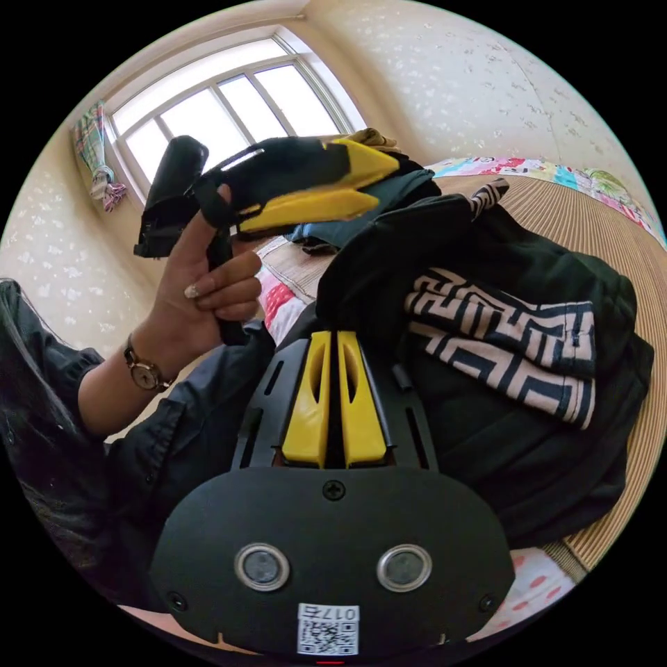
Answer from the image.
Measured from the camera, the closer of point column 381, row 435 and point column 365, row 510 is point column 365, row 510.
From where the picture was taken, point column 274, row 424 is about 6.8 cm away.
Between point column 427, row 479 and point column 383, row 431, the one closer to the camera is point column 427, row 479.
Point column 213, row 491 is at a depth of 4.0 cm.
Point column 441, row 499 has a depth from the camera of 3.9 cm.
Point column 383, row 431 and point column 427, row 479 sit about 2.4 cm from each other.
